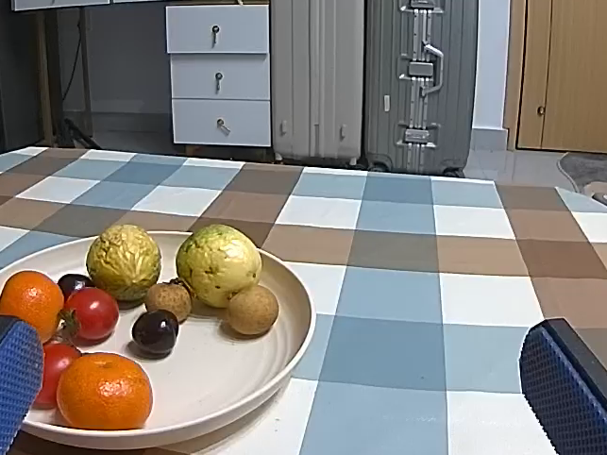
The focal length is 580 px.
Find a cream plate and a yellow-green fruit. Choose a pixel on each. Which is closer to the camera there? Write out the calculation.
Cream plate: at (215, 378), depth ≈ 27.8 cm
Yellow-green fruit: at (121, 259), depth ≈ 32.3 cm
Comparison: 27.8 < 32.3
Closer: cream plate
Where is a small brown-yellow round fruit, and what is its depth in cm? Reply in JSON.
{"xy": [252, 310], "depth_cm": 30.6}
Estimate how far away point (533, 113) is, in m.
2.20
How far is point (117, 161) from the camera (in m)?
0.63
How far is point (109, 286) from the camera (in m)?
0.32
